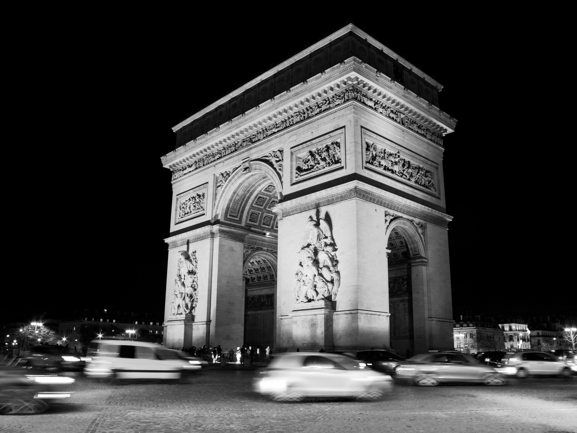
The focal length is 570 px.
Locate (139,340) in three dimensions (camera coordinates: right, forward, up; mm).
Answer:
(-4977, 18964, -4148)

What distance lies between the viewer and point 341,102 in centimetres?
2798

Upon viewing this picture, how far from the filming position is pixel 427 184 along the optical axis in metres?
31.4

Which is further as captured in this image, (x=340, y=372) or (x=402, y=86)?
(x=402, y=86)

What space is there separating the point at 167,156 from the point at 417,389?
27375 millimetres

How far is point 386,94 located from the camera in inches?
1144

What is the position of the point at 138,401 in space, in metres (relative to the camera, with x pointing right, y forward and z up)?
(-3.34, 12.63, -4.11)

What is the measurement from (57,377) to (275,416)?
509 centimetres

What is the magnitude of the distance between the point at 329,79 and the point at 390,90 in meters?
3.35

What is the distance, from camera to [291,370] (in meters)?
12.9

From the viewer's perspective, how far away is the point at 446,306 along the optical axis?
2975cm

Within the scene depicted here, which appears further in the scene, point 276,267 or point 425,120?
point 276,267

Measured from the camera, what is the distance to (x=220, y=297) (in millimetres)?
32703

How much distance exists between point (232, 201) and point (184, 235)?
13.5 feet

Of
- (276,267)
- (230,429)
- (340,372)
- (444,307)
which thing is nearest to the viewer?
(230,429)

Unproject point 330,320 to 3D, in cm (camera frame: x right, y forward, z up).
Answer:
(187, 2549, -464)

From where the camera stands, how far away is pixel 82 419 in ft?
32.0

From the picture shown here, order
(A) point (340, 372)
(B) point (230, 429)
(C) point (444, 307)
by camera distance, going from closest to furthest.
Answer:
(B) point (230, 429), (A) point (340, 372), (C) point (444, 307)

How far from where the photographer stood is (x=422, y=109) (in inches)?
1232

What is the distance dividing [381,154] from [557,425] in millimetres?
20346

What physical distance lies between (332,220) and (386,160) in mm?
4567

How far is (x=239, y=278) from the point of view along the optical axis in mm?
34144

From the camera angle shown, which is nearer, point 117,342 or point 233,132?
point 117,342
